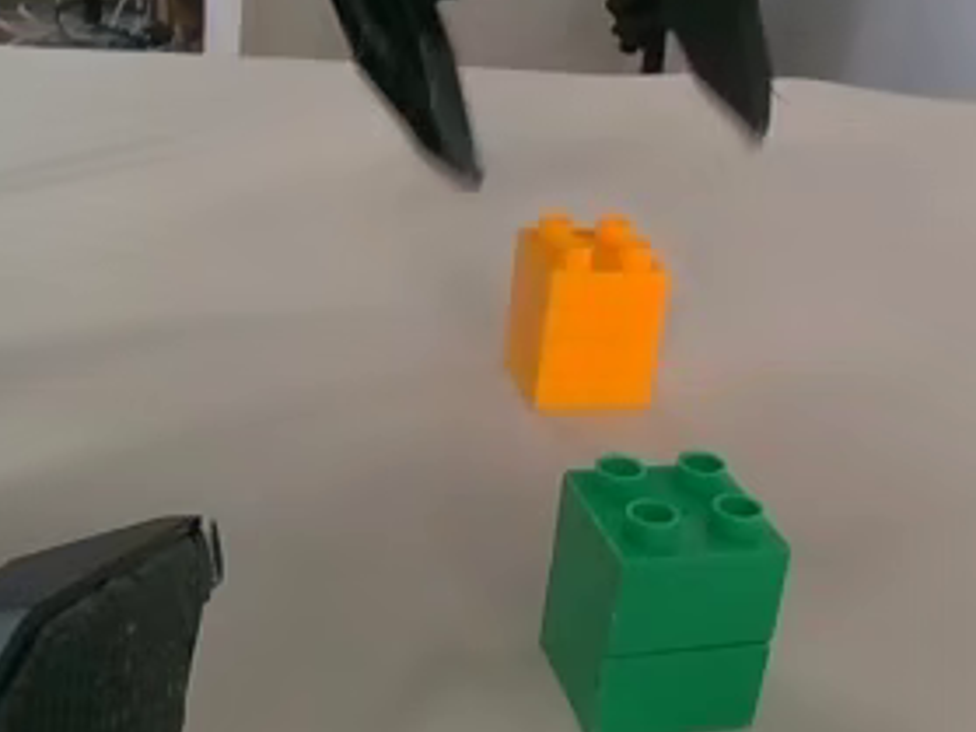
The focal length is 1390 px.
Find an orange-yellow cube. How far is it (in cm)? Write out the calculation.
Pixel: (585, 281)
Endpoints: (582, 409), (592, 227)
Span in the image = sqrt((592 - 582)**2 + (409 - 227)**2) = 182 px
Real span ~ 4.6 cm
Depth = focal length * real span / span in the image = 1390 * 4.6 / 182 = 35.1 cm
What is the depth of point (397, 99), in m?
0.33
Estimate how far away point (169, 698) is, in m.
0.09
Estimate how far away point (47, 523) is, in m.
0.28
